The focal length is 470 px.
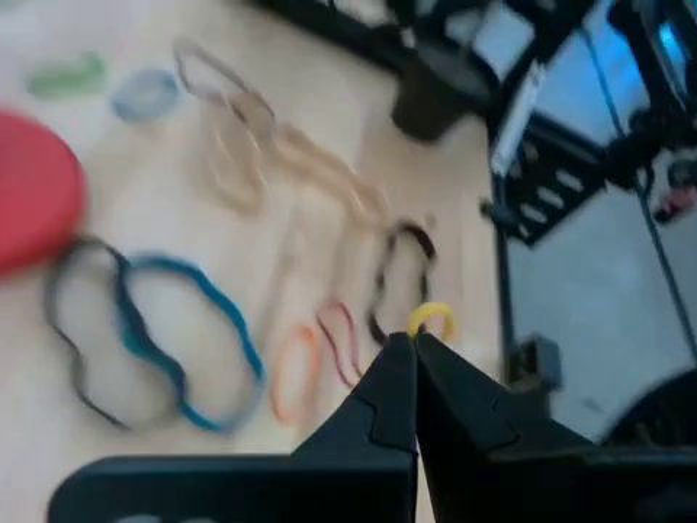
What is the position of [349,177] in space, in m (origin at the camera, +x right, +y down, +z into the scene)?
(0.001, -0.088, 0.497)

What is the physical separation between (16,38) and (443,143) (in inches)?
18.30

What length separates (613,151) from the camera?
0.714 meters

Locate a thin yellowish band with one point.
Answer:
[429,314]

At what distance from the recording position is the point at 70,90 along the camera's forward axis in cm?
42.5

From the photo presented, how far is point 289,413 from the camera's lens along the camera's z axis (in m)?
0.337

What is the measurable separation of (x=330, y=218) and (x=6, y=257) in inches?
10.12

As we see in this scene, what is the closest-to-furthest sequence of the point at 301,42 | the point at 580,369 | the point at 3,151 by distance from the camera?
1. the point at 3,151
2. the point at 301,42
3. the point at 580,369

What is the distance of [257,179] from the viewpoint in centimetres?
45.1

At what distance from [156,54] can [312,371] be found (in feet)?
1.212

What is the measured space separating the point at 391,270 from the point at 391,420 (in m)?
0.389

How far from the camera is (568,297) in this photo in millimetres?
1918

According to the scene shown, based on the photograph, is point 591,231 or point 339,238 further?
point 591,231

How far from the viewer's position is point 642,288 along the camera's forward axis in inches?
85.64

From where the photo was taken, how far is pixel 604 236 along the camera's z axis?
2.294 metres

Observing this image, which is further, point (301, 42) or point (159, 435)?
point (301, 42)

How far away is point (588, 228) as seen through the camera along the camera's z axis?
226.8 centimetres

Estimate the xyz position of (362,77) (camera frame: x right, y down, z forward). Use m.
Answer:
(0.019, -0.244, 0.627)
